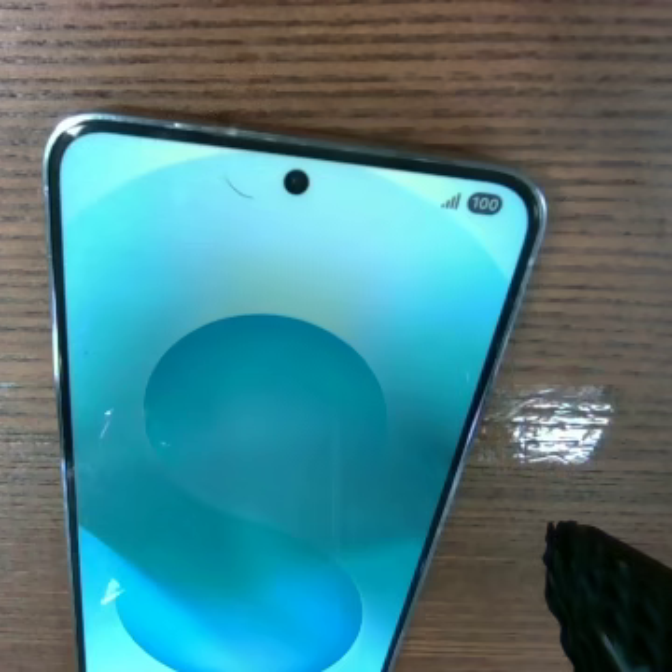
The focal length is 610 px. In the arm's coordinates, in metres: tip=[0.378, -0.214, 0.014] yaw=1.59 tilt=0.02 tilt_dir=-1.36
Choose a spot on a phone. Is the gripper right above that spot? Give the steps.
Phone: at (290, 271)
Spot straight below the gripper: (274, 476)
Error right in the image ≈ 0.003 m
Error up in the image ≈ 0.040 m
Image right, in the arm's axes = (cos(yaw), sin(yaw)) = (cos(1.59), sin(1.59)) = (-0.019, 1.000)
Image up, in the arm's axes = (-sin(yaw), cos(yaw)) = (-1.000, -0.019)
Move = error right × image right + error up × image up = 0.003 × (-0.019, 1.000) + 0.040 × (-1.000, -0.019) = (-0.040, 0.002) m
New position = tip + move = (0.378, -0.214) + (-0.040, 0.002) = (0.338, -0.212) m
Distance to move = √((-0.040)² + 0.002²) = 0.040 m
Lined up (within 0.02 m)? 0.040 ≥ 0.02, so no
